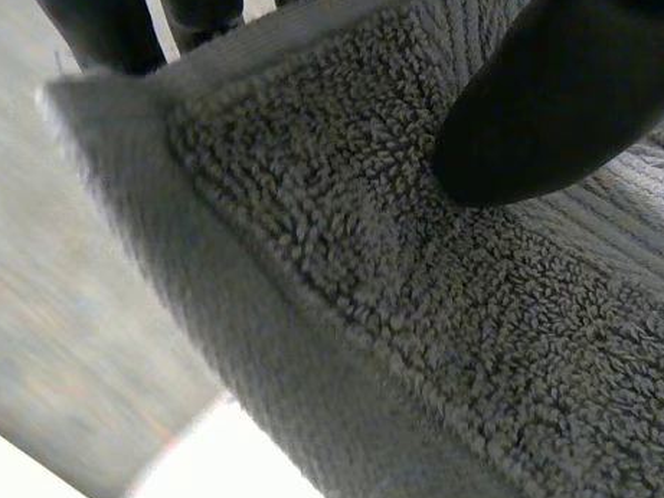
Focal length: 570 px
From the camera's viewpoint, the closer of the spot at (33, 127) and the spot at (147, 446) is the spot at (33, 127).
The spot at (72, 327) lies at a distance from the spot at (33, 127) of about 0.19 m.
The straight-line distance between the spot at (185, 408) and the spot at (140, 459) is 0.07 m.
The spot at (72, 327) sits 0.56 m from the camera.
